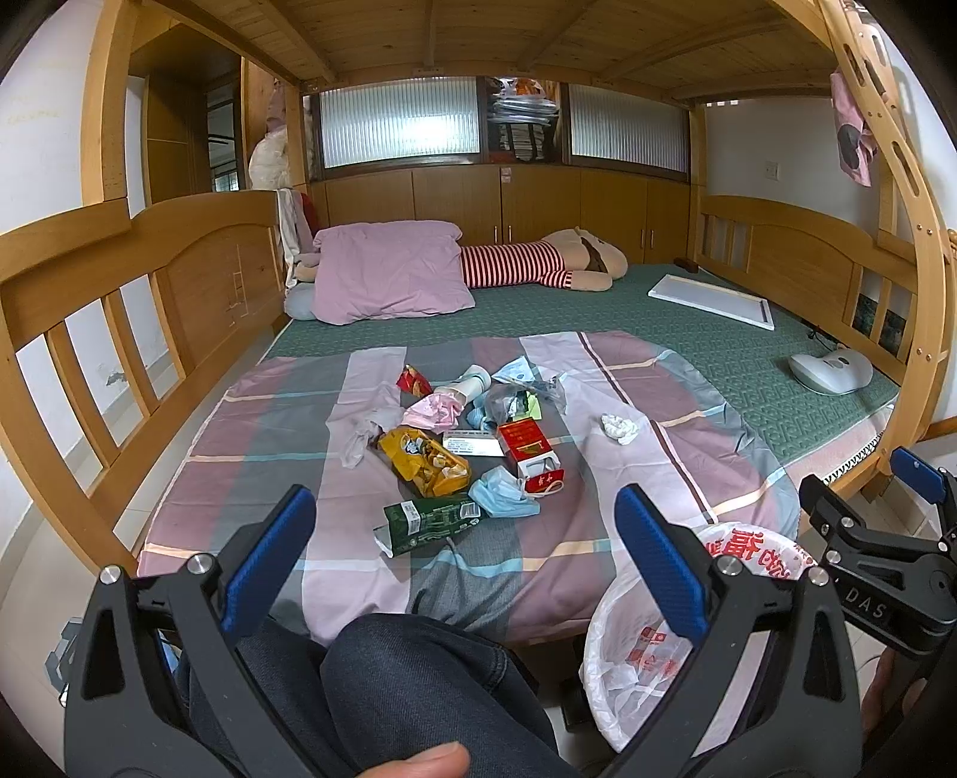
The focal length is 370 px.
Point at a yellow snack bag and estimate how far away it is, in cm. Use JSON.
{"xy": [425, 461], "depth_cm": 45.6}
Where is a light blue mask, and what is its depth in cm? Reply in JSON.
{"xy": [503, 500], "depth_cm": 41.8}
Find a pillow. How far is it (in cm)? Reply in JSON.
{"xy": [389, 276], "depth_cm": 108.2}
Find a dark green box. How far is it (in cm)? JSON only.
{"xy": [428, 521], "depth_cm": 37.0}
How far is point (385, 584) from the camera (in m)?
0.350
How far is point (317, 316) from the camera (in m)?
1.037
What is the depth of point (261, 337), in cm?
95.9
